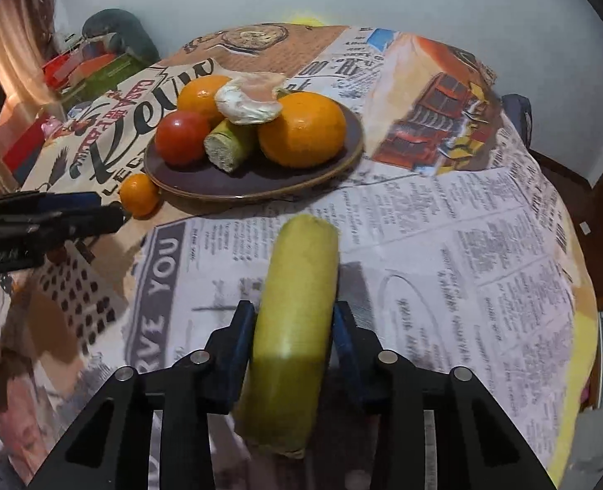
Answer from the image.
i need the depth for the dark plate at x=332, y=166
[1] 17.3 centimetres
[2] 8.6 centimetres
1
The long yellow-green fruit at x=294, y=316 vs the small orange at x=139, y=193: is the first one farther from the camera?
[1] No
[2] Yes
1
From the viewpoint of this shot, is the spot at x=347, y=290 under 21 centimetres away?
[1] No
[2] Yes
2
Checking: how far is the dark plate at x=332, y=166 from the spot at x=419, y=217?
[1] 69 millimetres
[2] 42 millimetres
1
